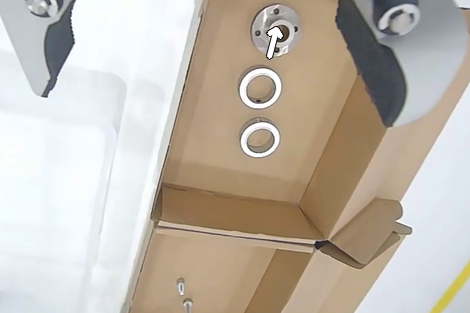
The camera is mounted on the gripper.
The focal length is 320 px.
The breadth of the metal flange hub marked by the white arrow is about 52 millimetres.
